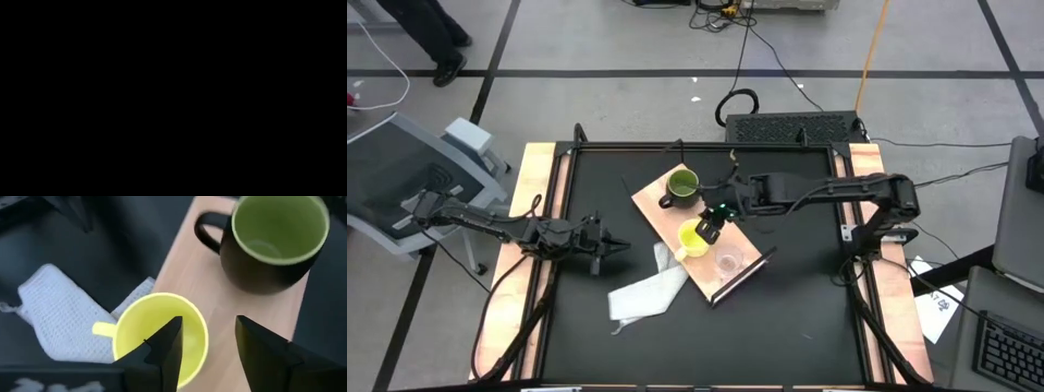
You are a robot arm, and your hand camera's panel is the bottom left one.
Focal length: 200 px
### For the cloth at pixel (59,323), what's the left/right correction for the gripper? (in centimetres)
22.0 left

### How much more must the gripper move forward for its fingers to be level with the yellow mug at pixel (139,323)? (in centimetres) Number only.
8.5

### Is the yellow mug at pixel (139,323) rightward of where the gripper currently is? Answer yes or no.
no

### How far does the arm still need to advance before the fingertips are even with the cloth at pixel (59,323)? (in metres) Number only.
0.184

